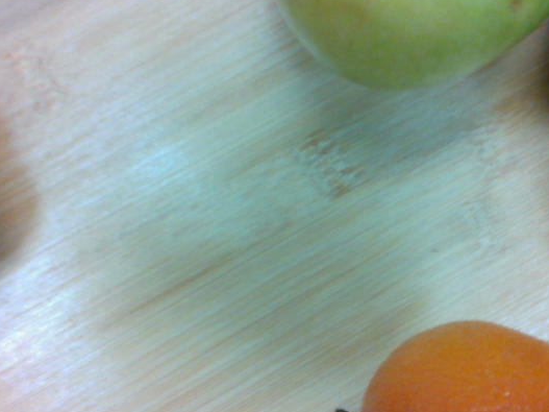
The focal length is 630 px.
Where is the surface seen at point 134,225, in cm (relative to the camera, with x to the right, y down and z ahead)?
(-4.1, 0.6, 18.7)

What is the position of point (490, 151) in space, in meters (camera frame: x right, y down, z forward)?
(0.066, -0.017, 0.192)

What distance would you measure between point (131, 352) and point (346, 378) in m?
0.07

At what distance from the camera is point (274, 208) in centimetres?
18.9

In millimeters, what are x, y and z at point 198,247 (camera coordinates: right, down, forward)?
(-23, 12, 188)

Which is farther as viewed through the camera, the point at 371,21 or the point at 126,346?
the point at 126,346

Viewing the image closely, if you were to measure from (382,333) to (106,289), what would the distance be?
83mm

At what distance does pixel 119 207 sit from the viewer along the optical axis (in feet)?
0.61

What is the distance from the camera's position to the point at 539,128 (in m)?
0.19

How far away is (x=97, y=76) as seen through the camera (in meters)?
0.18

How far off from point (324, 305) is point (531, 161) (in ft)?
0.26

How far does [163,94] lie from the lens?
186 mm

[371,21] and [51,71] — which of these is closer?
[371,21]

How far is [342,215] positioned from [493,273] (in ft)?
0.17

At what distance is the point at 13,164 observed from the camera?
18.3 cm

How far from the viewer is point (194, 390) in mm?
189

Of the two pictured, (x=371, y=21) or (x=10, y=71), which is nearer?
(x=371, y=21)

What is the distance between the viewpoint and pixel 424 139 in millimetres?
191

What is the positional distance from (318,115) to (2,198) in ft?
0.31

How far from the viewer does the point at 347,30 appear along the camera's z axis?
12.8 centimetres
